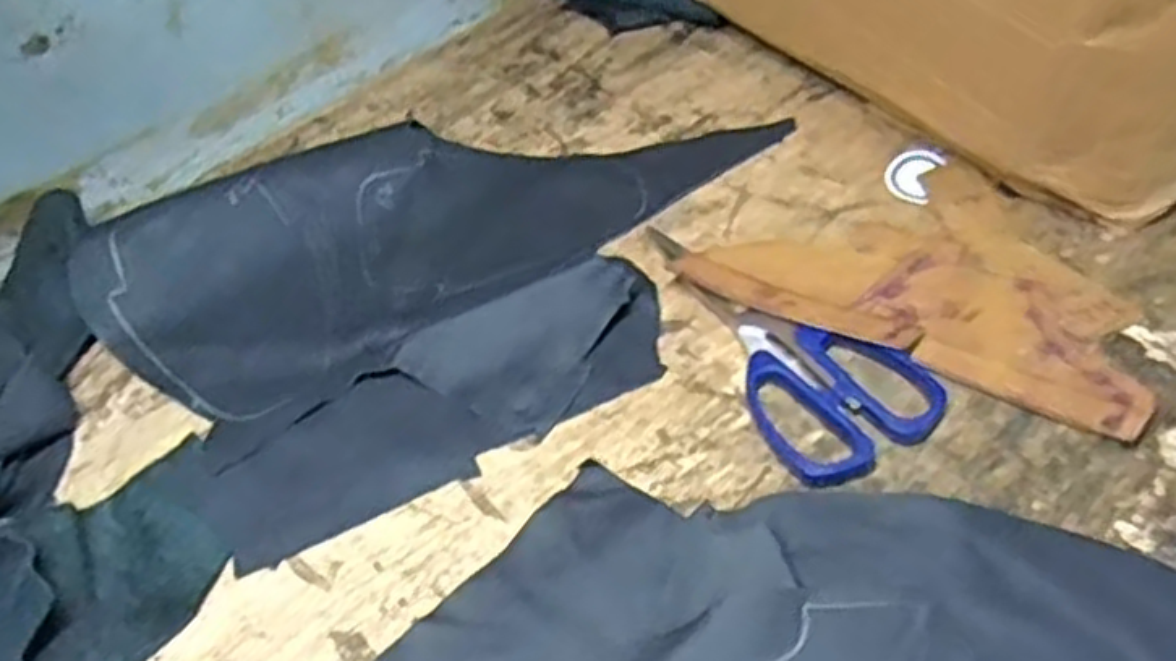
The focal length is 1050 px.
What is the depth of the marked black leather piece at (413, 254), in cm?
60.1
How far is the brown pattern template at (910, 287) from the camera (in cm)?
54.6
